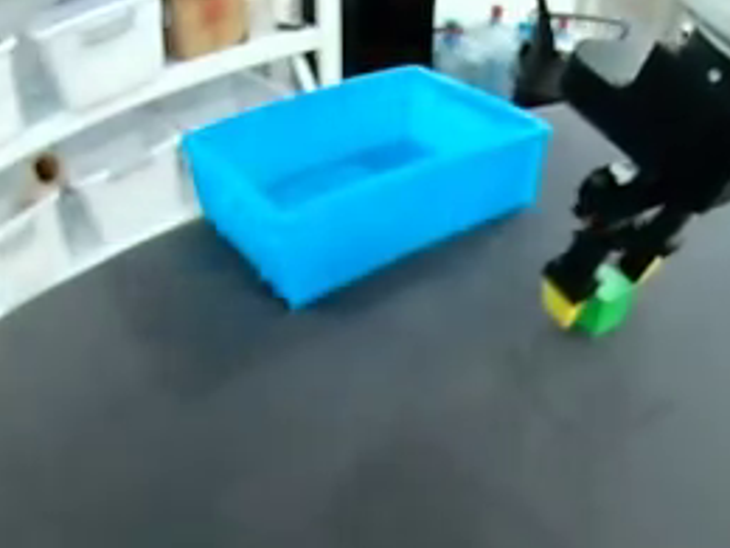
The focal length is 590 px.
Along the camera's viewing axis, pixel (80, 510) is 27.3 cm out.
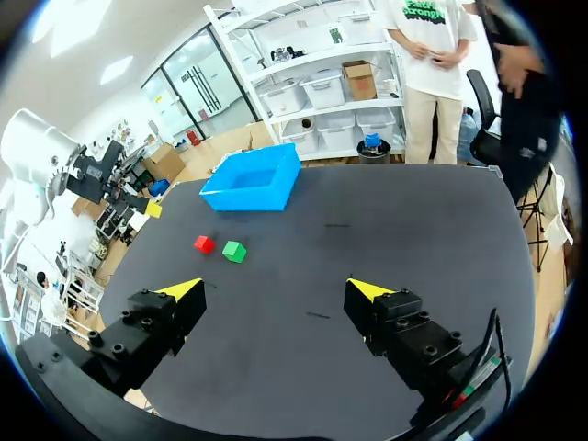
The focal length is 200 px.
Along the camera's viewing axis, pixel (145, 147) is 298.8 cm out.
